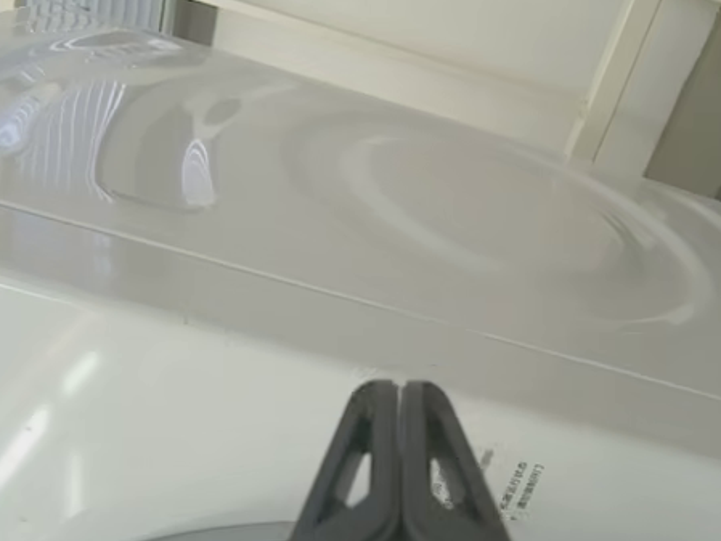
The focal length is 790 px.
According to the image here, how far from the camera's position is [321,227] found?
16.17 inches

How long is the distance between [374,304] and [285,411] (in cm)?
7.2

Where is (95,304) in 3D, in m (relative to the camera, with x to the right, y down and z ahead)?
(-0.096, 0.012, 0.295)

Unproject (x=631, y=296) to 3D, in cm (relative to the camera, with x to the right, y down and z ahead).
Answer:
(15.1, 1.4, 44.6)

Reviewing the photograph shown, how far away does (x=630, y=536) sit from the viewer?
311mm

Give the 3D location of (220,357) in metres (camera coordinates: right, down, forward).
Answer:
(-0.052, 0.032, 0.299)

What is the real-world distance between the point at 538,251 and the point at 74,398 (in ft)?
0.90

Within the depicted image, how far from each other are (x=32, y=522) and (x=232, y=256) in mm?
137

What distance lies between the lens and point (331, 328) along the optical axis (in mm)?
323

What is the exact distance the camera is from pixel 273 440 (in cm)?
30.5

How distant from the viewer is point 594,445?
30.6 centimetres

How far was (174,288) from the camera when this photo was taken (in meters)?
0.32

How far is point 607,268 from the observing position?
0.48 meters

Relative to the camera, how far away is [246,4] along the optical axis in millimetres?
1023

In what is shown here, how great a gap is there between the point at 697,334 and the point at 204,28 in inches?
31.69

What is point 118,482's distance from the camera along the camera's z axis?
1.046 feet
